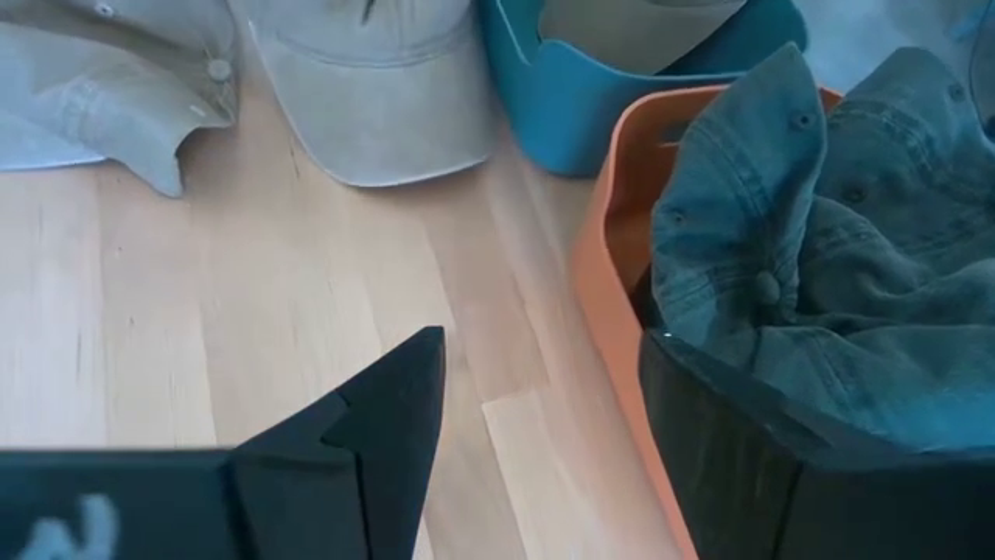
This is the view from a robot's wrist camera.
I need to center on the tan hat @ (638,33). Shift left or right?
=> right
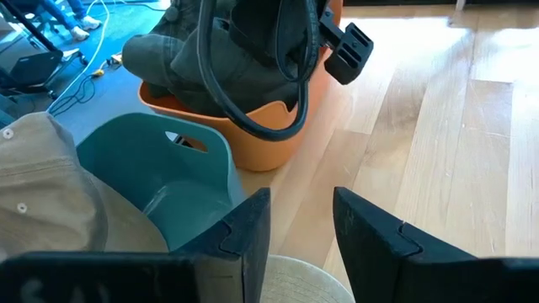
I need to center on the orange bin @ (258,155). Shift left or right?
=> left
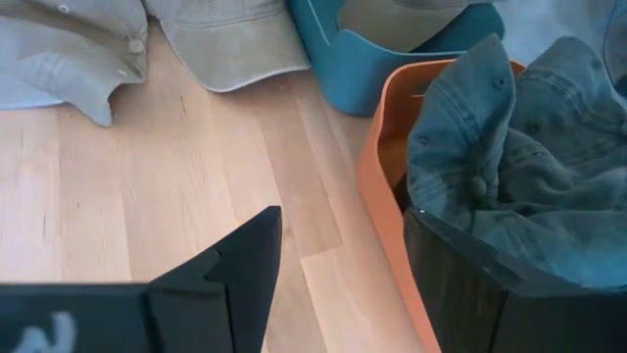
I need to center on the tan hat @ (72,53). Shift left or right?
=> left
